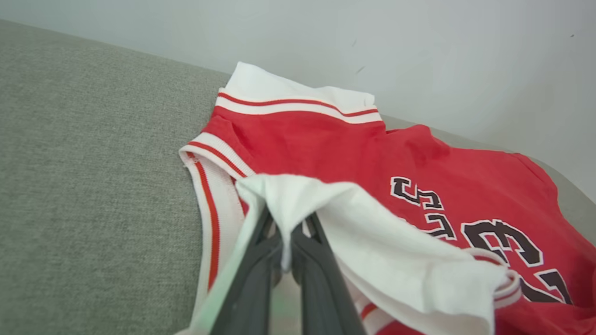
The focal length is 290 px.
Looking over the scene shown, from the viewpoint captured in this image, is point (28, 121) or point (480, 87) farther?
point (480, 87)

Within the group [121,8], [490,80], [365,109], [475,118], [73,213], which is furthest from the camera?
[475,118]

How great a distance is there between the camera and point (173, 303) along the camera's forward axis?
0.103 m

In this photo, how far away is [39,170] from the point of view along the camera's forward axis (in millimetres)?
119

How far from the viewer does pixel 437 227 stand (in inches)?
7.99

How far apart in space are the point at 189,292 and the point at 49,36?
0.790 ft

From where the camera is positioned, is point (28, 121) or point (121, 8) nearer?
point (28, 121)

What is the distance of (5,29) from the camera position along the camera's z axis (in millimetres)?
195

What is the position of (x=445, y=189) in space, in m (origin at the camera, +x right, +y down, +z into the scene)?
(0.133, 0.020, 0.255)

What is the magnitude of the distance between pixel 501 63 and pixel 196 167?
0.617 m

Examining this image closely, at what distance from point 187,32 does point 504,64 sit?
22.14 inches

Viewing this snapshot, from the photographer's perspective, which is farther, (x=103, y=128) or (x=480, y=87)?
(x=480, y=87)

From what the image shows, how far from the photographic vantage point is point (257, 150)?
0.184 meters

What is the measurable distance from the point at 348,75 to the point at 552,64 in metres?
0.432

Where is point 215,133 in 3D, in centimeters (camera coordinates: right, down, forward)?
(-5.0, -2.1, 17.0)

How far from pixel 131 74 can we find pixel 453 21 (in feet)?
1.590

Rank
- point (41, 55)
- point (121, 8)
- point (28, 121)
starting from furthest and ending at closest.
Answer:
point (121, 8) > point (41, 55) > point (28, 121)

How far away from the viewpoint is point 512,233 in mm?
232

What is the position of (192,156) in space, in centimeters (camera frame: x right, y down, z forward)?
(-6.1, -0.7, 15.9)

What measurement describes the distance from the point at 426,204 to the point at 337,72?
32.3cm

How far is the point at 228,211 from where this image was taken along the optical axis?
141 mm

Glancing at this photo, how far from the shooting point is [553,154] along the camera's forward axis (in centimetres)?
77.0

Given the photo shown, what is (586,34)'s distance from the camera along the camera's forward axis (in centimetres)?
54.1
